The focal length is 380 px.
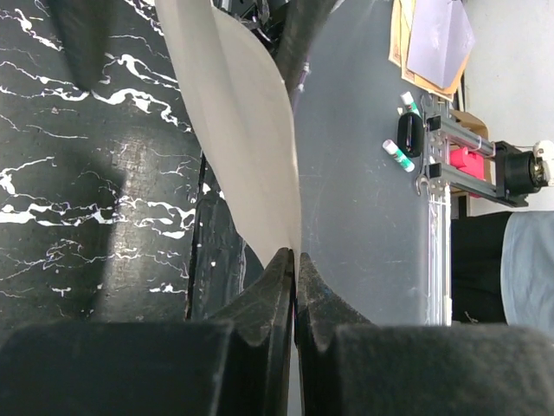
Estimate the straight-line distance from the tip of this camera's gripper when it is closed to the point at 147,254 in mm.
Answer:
327

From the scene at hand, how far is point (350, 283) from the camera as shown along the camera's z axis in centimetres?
61.6

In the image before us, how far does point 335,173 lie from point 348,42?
25.1cm

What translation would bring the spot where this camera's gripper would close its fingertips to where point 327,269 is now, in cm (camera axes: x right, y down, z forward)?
(7.5, 7.9, 44.3)

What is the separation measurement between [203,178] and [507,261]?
80.5 centimetres

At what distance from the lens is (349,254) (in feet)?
2.045

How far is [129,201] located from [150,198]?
0.92 inches

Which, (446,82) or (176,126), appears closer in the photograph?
(176,126)

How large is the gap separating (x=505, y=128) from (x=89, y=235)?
7.583 feet

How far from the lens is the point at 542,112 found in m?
1.938

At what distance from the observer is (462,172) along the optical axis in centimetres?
82.5

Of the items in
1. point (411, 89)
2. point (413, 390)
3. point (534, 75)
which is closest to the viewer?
point (413, 390)

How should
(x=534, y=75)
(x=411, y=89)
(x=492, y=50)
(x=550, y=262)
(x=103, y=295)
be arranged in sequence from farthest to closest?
(x=492, y=50)
(x=534, y=75)
(x=550, y=262)
(x=411, y=89)
(x=103, y=295)

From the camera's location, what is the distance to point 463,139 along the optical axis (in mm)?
851

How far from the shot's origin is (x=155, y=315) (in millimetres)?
434

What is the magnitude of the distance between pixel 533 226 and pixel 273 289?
1.003 m

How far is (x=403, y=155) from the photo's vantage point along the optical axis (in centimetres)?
70.5

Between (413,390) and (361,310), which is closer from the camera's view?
(413,390)

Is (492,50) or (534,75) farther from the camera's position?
(492,50)

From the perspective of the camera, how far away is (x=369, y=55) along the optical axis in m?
0.707

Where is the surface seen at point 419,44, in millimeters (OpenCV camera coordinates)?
(306, -351, 786)

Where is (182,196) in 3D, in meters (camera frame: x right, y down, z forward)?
(-0.115, -0.014, 0.466)

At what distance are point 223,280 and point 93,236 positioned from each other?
16.2 centimetres

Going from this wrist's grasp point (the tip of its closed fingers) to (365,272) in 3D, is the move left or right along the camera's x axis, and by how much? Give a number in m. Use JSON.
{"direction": "right", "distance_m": 0.148}

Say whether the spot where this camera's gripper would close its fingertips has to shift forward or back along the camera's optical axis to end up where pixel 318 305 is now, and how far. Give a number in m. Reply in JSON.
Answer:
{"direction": "back", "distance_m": 0.061}

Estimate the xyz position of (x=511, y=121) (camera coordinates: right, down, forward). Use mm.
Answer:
(1341, -494, 2055)

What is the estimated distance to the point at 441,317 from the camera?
2.502 feet
